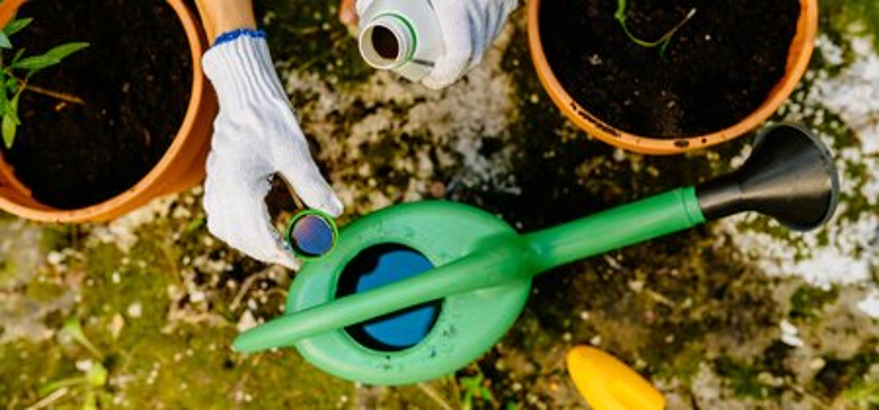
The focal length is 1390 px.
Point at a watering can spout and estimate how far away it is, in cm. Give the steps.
Location: (778, 182)
Edge pixels: (698, 198), (835, 168)
Apparent size = √((835 − 698)² + (198 − 168)²) = 140 px
Physical size ≈ 12.1 cm
Depth = focal length × physical size ÷ apparent size = 1390 × 12.1 ÷ 140 = 120.1 cm
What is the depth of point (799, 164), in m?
1.19
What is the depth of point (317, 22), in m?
1.43
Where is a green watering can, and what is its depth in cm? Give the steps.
Location: (487, 266)
Edge pixels: (235, 348), (833, 166)
Apparent size = √((833 − 235)² + (348 − 166)²) = 625 px
Physical size ≈ 56.8 cm
Depth = focal length × physical size ÷ apparent size = 1390 × 56.8 ÷ 625 = 126.3 cm
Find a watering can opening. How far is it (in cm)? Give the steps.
Location: (379, 276)
Edge pixels: (377, 245), (401, 348)
Apparent size = √((401 − 377)² + (348 − 245)²) = 106 px
Physical size ≈ 10.1 cm
Depth = focal length × physical size ÷ apparent size = 1390 × 10.1 ÷ 106 = 132.4 cm
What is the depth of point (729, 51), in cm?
127.9
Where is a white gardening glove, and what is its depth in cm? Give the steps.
Location: (254, 151)
Edge pixels: (241, 36), (268, 262)
Apparent size = √((268 − 241)² + (262 − 36)²) = 228 px
Physical size ≈ 19.5 cm
Depth = focal length × physical size ÷ apparent size = 1390 × 19.5 ÷ 228 = 118.9 cm
